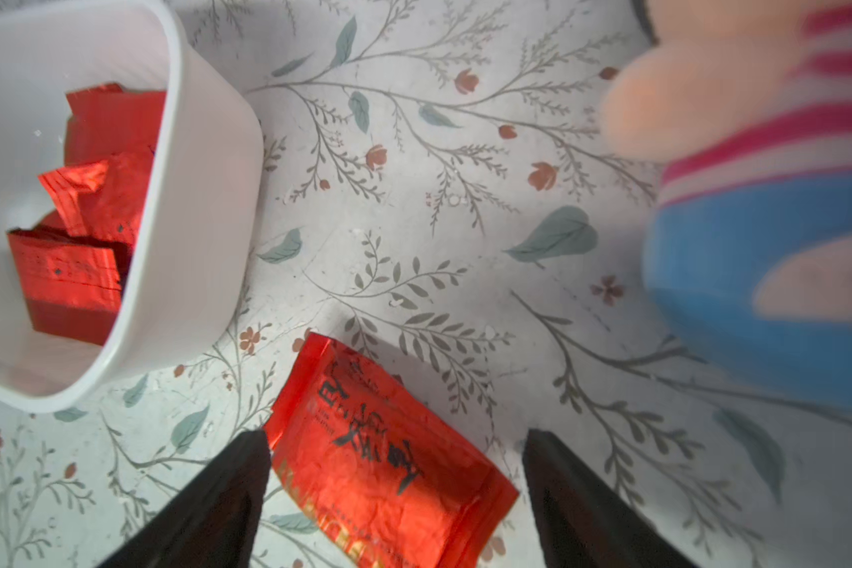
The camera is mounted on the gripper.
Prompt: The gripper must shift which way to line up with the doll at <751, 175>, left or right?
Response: Right, I think.

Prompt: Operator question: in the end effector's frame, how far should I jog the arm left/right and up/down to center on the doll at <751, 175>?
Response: Go 7.7cm right and 7.1cm up.

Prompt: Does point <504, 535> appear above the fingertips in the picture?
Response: No.

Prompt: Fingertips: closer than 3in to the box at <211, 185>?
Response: No.

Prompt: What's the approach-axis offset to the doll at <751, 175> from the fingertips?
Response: It's 1.1cm.

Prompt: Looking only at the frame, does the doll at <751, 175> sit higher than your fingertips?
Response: Yes.

